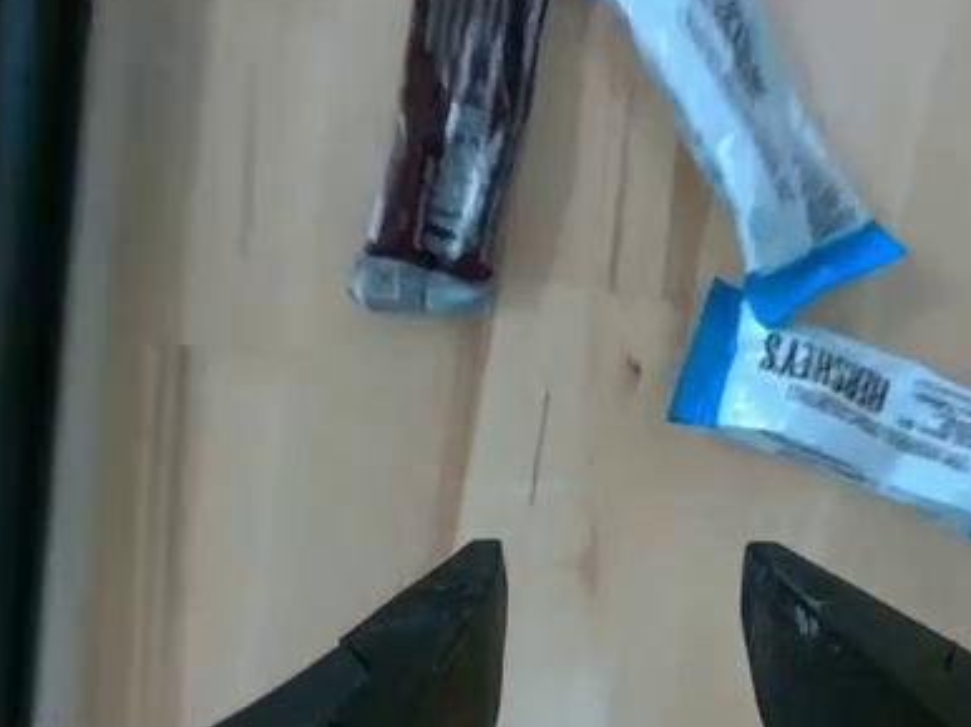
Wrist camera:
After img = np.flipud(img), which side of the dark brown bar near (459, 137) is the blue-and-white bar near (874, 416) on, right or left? right
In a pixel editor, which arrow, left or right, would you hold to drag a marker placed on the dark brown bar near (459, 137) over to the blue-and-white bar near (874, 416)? right
